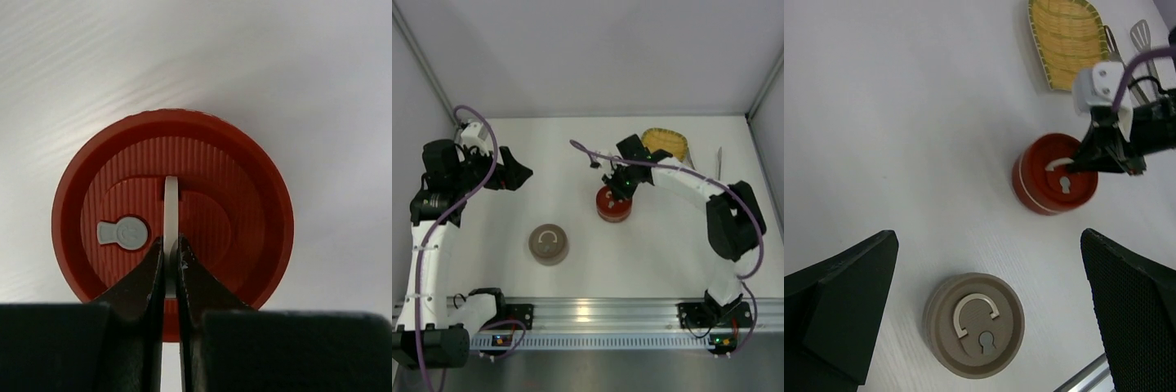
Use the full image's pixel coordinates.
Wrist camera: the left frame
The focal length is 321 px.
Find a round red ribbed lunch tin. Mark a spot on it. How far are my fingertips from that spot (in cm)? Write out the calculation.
Where the fingertips would meet: pixel (170, 242), depth ~ 14.9 cm
Round red ribbed lunch tin: pixel (244, 197), depth ~ 14.9 cm
Forward = object depth - fingertip depth = 14.9 - 14.9 = 0.0 cm
Right of the fingertips ~ 3.4 cm
Down from the fingertips ~ -2.1 cm
Straight-line distance = sqrt(forward**2 + right**2 + down**2) = sqrt(0.0**2 + 3.4**2 + (-2.1)**2) = 4.0 cm
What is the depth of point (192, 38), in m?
0.188
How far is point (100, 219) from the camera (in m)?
0.149
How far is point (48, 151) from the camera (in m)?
0.211
